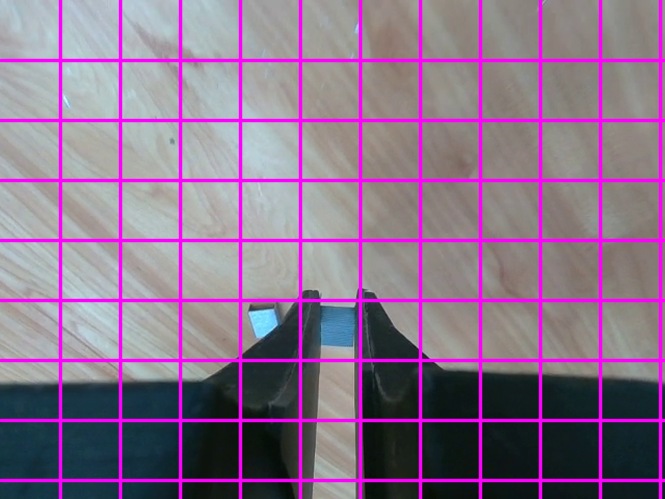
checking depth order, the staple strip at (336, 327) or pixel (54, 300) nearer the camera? staple strip at (336, 327)
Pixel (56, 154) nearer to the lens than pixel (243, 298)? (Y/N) Y
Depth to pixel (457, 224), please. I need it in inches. 7.2
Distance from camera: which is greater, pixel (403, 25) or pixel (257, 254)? pixel (257, 254)
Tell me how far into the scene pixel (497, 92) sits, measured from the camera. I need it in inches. 6.1
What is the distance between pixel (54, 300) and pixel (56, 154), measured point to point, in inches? 2.9
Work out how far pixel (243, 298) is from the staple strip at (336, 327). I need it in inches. 2.7
